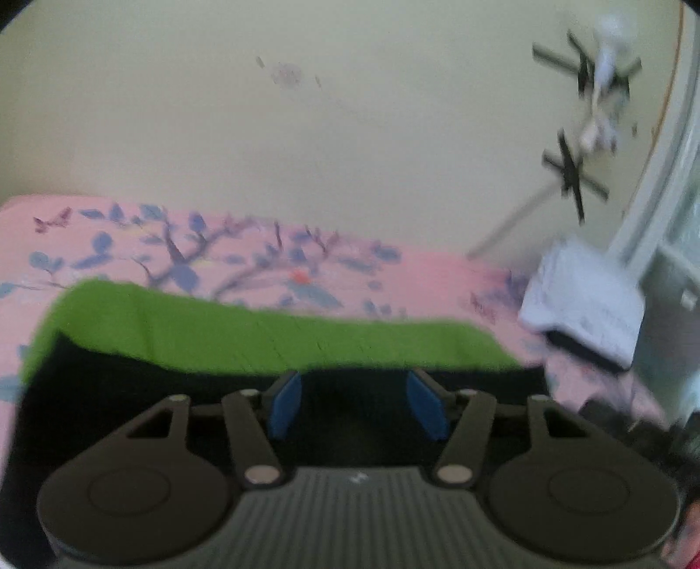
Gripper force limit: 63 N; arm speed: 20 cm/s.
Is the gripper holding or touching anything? The gripper's fingers are apart with nothing held between them, though they may be touching the dark cloth.
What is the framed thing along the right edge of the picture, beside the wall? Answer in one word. Window
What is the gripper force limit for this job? The gripper force limit is 63 N.
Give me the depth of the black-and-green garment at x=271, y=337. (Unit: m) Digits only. 0.207
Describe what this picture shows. A two-fingered gripper with blue tips is in front of black and green cloth on a pink patterned sheet, with a pale wall behind and a white object to the right.
